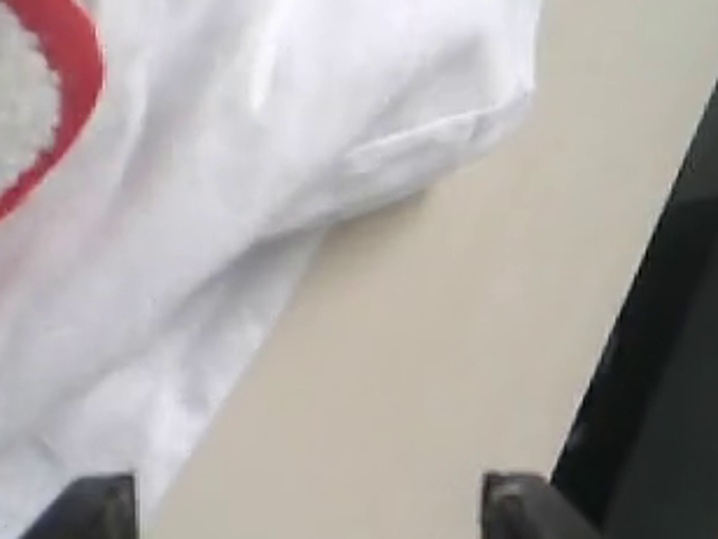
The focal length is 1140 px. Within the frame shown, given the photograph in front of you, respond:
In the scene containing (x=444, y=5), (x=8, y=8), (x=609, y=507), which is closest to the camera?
(x=8, y=8)

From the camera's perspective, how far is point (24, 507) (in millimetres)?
199

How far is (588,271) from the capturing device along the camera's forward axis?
0.385 metres

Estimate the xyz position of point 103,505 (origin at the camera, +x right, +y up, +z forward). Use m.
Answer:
(-0.023, -0.022, 0.105)

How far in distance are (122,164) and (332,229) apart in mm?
110

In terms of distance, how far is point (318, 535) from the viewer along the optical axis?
0.893 ft

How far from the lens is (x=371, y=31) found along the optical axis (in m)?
0.218

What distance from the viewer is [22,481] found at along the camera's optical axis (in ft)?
0.651

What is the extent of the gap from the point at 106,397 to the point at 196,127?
2.51 inches

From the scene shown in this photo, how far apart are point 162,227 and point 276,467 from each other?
0.099m

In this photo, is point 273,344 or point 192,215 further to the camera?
point 273,344

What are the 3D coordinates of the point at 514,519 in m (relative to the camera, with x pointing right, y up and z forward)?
(0.014, -0.022, 0.105)

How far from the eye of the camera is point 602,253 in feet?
1.289

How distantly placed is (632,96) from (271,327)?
210 mm

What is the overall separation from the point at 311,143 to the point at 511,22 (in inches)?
3.24

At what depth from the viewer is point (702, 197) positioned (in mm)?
437

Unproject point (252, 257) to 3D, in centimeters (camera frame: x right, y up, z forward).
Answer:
(-2.4, 0.3, 25.5)

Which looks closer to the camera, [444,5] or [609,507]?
[444,5]

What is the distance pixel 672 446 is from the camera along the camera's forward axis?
482 mm

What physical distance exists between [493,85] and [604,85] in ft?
0.481

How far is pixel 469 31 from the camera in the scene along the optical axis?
247mm

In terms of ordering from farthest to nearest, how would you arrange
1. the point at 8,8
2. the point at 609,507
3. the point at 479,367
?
the point at 609,507
the point at 479,367
the point at 8,8

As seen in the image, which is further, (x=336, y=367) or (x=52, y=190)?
(x=336, y=367)
